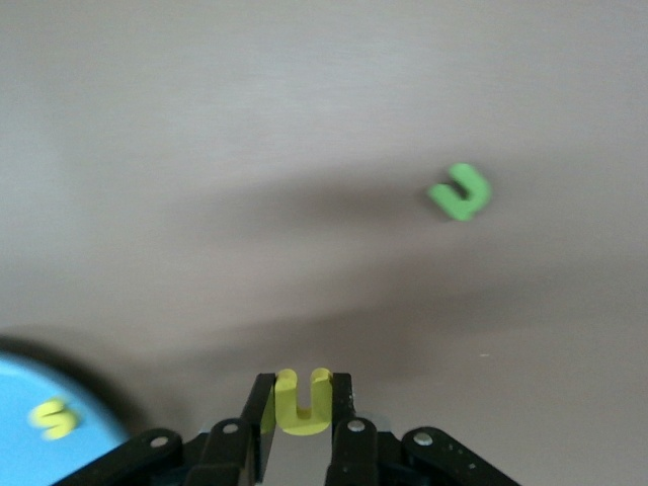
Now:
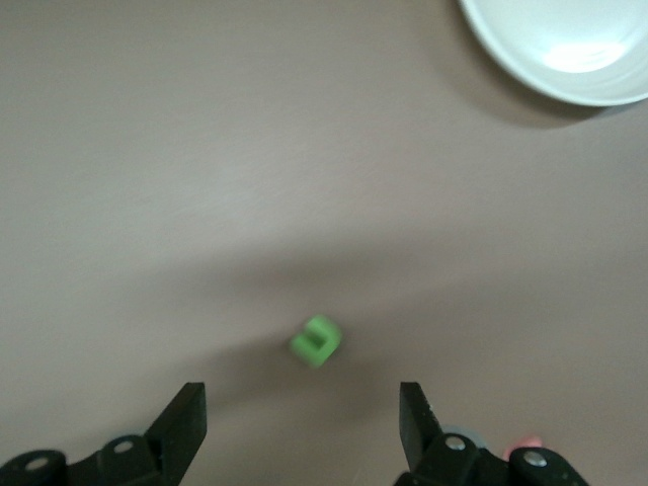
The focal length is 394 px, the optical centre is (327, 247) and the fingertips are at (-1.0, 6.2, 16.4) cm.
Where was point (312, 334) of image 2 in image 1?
[456, 183]
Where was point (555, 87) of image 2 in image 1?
out of view
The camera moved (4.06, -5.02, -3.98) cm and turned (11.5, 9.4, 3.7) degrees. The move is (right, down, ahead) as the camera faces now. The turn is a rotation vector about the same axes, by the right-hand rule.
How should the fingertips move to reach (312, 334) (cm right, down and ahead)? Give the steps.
Match in image 1: (456, 183)
Lens distortion: small
Without the rotation = (456, 183) rotated by (-11.5, -9.4, -3.7) degrees = (384, 258)
Shift in y = 258 − 334 = -76 px
Pixels from centre = 258 − 247 = 11 px
Depth = (focal length × move down − pixels from centre × move ahead) / shift = (394 × (-5.02) − 11 × (-3.98)) / (-76) = (-1977.88 − (-43.78)) / (-76) = -1934.1 / (-76) = 25.4 cm
Right of the camera = (x − centre x) × depth / focal length = (312 − 327) × 25.4 / 394 = -1.0 cm
Down from the camera = (y − centre y) × depth / focal length = (334 − 247) × 25.4 / 394 = 5.6 cm
From the fingertips = (right, down, depth) − fingertips = (-1.0, 5.6, 25.4) − (-1.0, 6.2, 16.4) = (0.0, -0.6, 9.0) cm
Would closing now pinch that exact spot? no
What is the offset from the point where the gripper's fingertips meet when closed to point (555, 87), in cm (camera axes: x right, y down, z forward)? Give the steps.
Match in image 1: out of view, so can't triangulate
Estimated depth ≈ 25.4 cm
Right of the camera ≈ 14.9 cm
Down from the camera ≈ -10.4 cm
From the fingertips = (right, down, depth) − fingertips = (14.9, -10.4, 25.4) − (-1.0, 6.2, 16.4) = (15.9, -16.6, 9.0) cm
Would closing now pinch that exact spot? no
